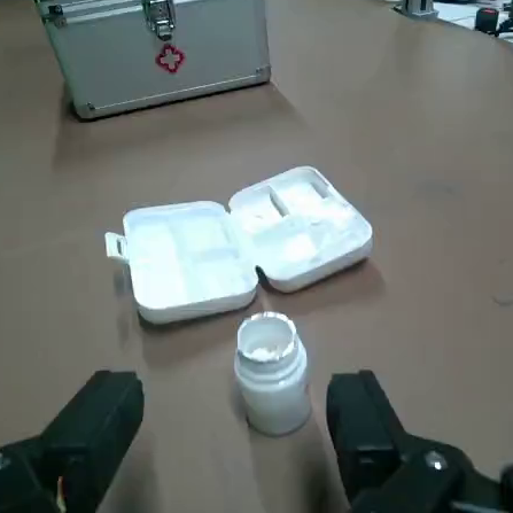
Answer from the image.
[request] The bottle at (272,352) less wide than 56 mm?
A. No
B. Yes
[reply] B
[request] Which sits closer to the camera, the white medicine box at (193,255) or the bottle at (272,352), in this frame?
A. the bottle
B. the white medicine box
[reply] A
